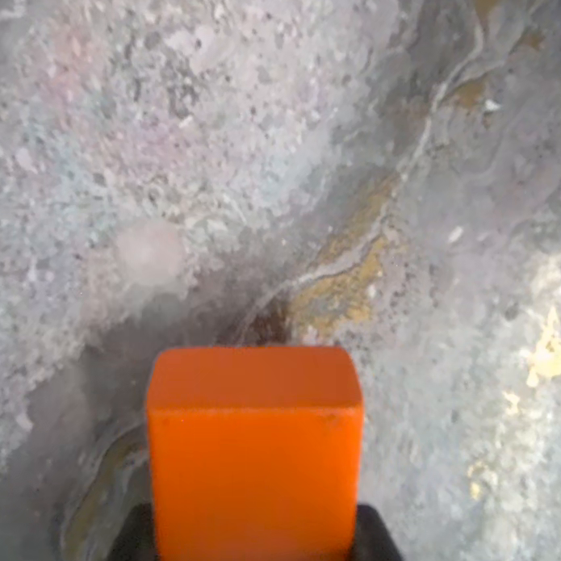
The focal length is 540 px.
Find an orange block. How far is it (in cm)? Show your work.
Location: (252, 414)
Edge pixels: (156, 534), (353, 527)
Size in pixels = sqrt((353 - 156)^2 + (534 - 527)^2) = 197 px
Real size: about 2.8 cm
Distance = focal length * real size / size in pixels = 540 * 2.8 / 197 = 7.7 cm
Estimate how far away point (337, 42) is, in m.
0.090
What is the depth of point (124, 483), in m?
0.101
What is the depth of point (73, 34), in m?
0.090
